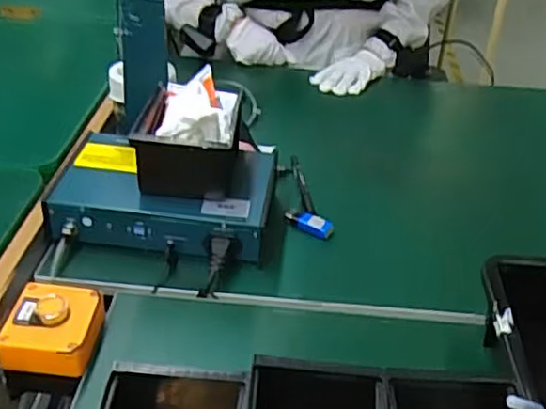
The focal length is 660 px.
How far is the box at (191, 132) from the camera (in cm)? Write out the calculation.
Endpoints: (205, 64), (205, 199)
Real size ≈ 15.1 cm
Size in pixels = 199 - 64 = 135 px
Depth = focal length · real size / size in pixels = 660 · 15.1 / 135 = 73.8 cm
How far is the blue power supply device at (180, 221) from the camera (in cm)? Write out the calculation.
Endpoints: (55, 185), (270, 208)
Real size ≈ 24.6 cm
Size in pixels = √((270 - 55)² + (208 - 185)²) = 216 px
Depth = focal length · real size / size in pixels = 660 · 24.6 / 216 = 75.2 cm
